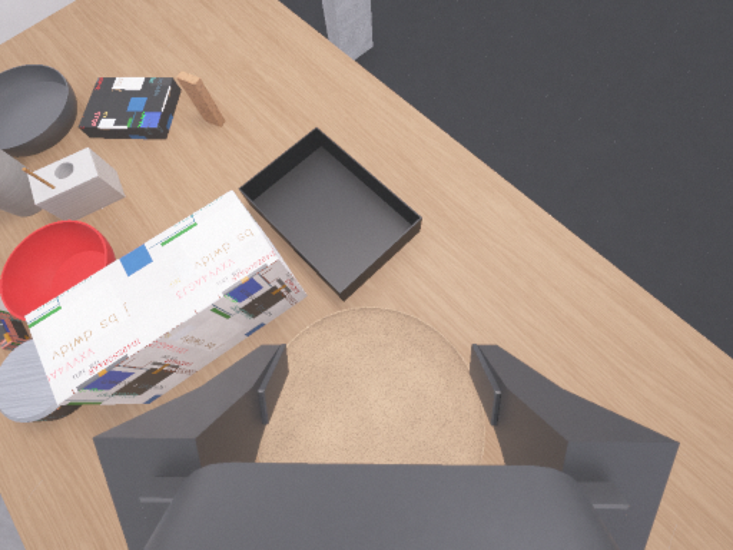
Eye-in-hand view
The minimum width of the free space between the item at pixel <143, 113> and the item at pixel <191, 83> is 46 mm.
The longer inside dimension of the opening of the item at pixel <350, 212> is 172 mm.
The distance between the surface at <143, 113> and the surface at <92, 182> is 120 mm.
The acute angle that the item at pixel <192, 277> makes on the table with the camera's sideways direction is 35°.
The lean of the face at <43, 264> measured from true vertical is 35°.
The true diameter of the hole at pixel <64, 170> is 23 mm.
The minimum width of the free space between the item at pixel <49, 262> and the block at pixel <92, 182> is 30 mm.
